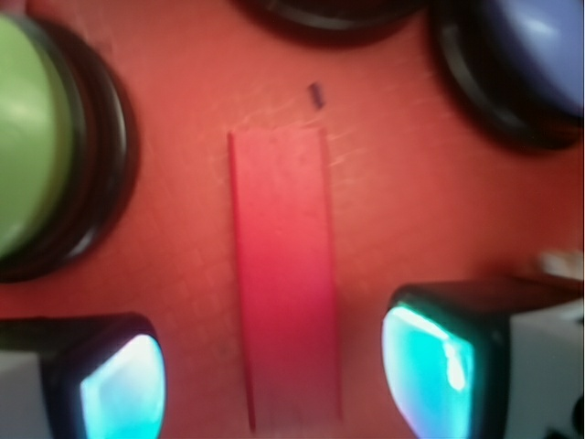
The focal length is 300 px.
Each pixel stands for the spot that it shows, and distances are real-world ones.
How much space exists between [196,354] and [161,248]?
0.140ft

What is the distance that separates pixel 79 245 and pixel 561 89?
0.178m

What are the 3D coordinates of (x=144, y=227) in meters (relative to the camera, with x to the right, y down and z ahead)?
(-0.050, 0.001, 0.113)

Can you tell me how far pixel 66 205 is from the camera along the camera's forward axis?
82 millimetres

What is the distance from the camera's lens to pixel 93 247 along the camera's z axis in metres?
0.110

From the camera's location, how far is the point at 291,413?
10.6cm

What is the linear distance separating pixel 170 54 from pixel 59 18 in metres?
0.048

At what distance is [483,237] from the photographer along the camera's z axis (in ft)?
0.404

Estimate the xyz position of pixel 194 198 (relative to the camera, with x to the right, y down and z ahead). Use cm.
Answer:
(-3.2, -1.0, 11.5)

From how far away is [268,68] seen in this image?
119mm

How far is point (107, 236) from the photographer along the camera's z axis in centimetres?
11.1

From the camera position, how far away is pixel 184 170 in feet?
0.377

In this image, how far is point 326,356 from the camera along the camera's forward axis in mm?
107

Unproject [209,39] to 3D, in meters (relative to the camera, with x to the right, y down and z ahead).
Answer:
(-0.027, -0.073, 0.117)

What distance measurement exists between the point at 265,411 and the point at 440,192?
10.9 cm

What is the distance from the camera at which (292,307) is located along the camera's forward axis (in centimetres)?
10.5

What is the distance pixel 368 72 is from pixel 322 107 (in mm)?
25

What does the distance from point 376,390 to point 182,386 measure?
7.6 centimetres
